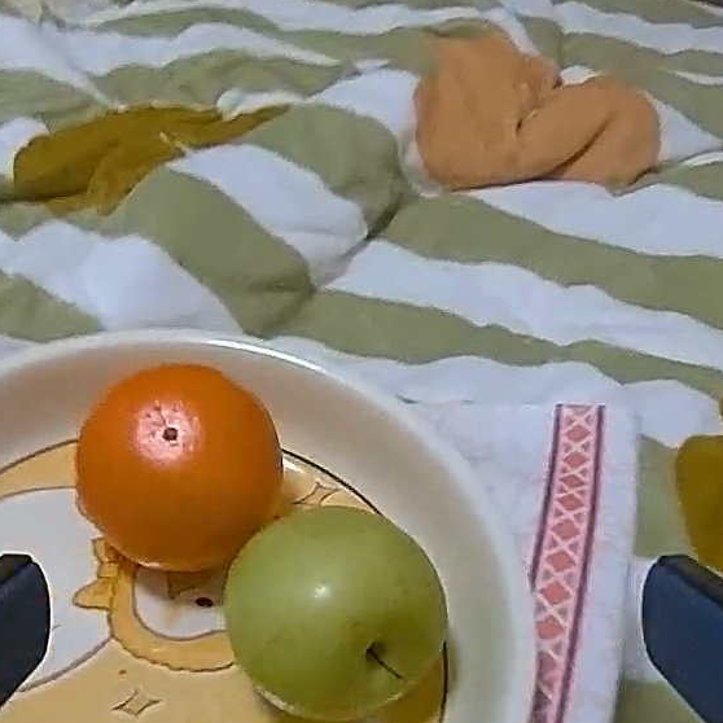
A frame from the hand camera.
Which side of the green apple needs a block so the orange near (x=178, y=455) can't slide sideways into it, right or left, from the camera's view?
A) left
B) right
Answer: A) left
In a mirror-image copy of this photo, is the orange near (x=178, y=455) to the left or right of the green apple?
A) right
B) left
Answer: A) right
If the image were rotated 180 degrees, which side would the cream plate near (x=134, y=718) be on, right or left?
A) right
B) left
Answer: A) right
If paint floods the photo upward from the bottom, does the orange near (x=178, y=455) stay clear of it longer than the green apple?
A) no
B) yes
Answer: B) yes
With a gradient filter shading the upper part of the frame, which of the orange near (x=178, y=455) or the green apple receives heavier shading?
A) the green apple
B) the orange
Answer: B) the orange
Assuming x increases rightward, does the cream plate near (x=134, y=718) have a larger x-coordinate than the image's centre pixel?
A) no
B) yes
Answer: A) no
